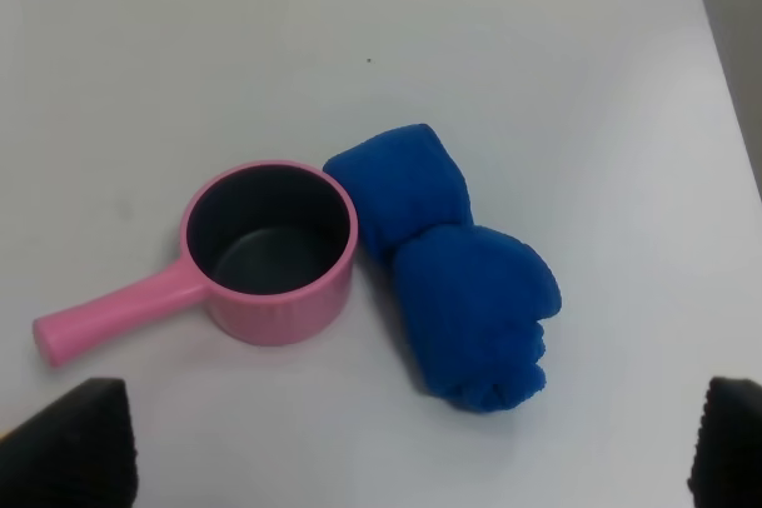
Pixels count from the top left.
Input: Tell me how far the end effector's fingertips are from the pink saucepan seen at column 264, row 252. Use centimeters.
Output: 31.2 cm
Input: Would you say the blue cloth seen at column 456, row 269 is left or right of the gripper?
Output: Right
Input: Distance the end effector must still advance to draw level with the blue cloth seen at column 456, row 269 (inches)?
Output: 8.9 in
